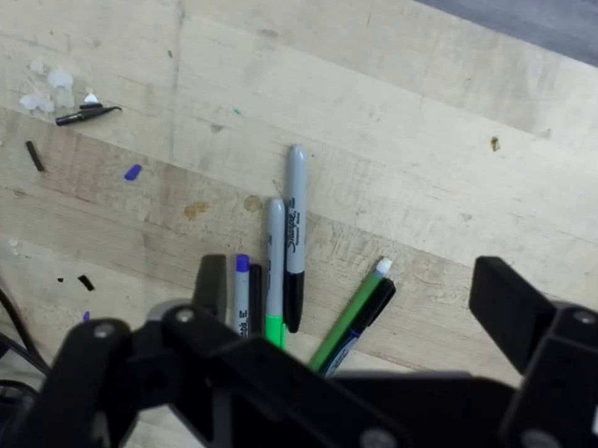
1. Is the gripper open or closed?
The gripper is open.
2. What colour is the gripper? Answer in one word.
Black
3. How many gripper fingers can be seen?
Two gripper fingers can be seen.
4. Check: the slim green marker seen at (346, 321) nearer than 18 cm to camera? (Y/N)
N
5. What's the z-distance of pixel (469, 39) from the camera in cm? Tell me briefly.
The depth is 26.4 cm.
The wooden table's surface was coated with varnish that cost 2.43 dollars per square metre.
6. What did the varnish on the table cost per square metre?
2.43 dollars
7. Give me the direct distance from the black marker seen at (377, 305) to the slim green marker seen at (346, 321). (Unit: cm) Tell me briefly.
Best guess: 2.5 cm.
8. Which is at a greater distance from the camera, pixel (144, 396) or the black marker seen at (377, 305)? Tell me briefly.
Probably the black marker seen at (377, 305).
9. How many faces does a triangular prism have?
Five faces
